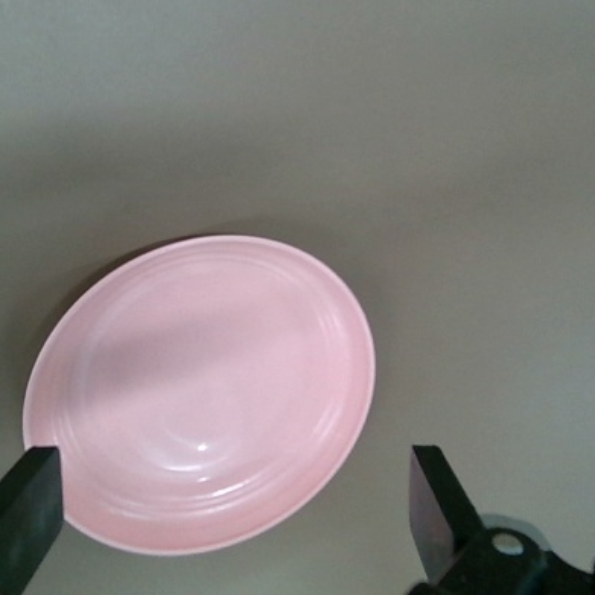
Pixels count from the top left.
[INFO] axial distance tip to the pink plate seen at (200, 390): 7.1 inches
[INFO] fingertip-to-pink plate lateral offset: 1.3 inches to the left
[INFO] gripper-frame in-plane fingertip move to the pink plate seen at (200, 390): 1.3 inches to the left, 1.7 inches down
